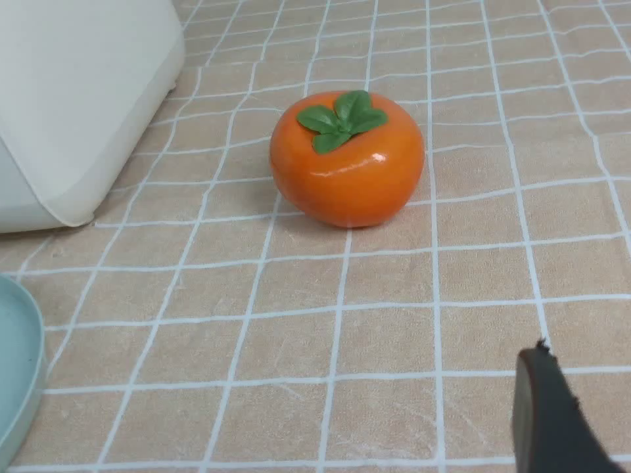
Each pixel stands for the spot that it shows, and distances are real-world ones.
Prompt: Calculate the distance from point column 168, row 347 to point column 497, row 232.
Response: 18.1 cm

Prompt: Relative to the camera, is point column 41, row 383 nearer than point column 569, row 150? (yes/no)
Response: Yes

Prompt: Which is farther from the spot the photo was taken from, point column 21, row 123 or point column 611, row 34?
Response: Point column 611, row 34

